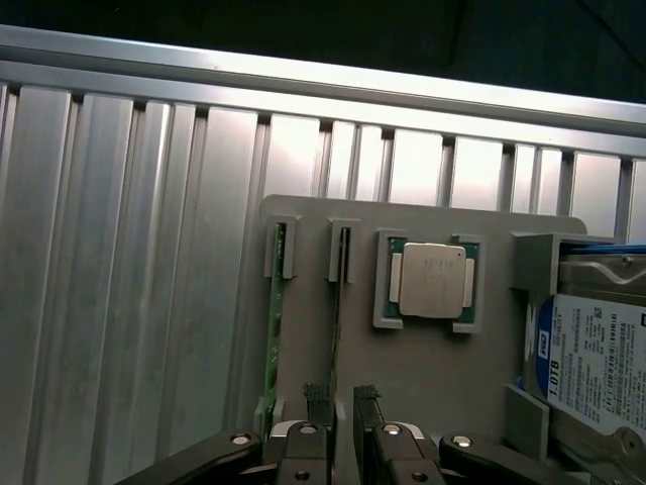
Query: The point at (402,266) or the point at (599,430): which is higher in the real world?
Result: point at (599,430)
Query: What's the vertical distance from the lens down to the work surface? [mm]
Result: 251
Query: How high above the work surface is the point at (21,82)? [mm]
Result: 0
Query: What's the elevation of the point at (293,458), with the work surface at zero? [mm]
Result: 156
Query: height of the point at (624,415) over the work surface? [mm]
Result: 90
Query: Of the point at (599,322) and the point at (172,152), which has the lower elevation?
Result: point at (172,152)
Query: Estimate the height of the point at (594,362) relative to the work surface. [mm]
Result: 72
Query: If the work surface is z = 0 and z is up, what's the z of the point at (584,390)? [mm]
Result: 66
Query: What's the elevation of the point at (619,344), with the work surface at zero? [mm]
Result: 86
